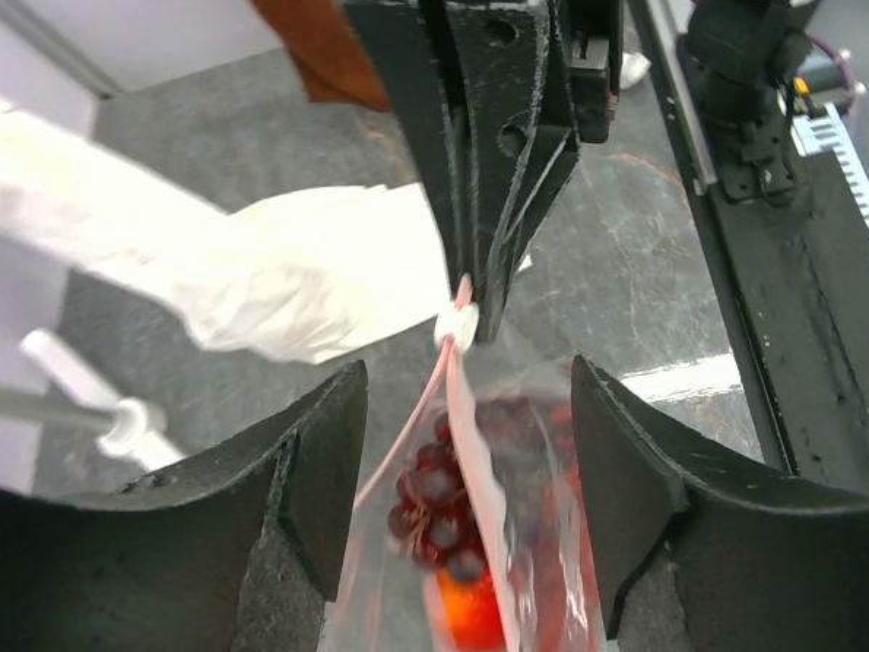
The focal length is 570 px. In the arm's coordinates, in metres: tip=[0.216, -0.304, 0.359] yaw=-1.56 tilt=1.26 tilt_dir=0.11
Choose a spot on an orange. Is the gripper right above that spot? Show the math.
Orange: at (469, 619)
Where the gripper would land: (592, 476)
Gap right in the picture ~ -0.059 m
Gap up in the picture ~ -0.086 m
Picture right, in the arm's axes = (cos(yaw), sin(yaw)) = (cos(-1.56), sin(-1.56)) = (0.011, -1.000)
Picture up, in the arm's axes = (-sin(yaw), cos(yaw)) = (1.000, 0.011)
Move = gap right * picture right + gap up * picture up = -0.059 * (0.011, -1.000) + (-0.086) * (1.000, 0.011) = (-0.087, 0.058) m
Target = tip + move = (0.216, -0.304) + (-0.087, 0.058) = (0.129, -0.246) m
Length of the move = sqrt((-0.087)**2 + 0.058**2) = 0.105 m
Lined up (within 0.02 m)? 0.105 >= 0.02, so no
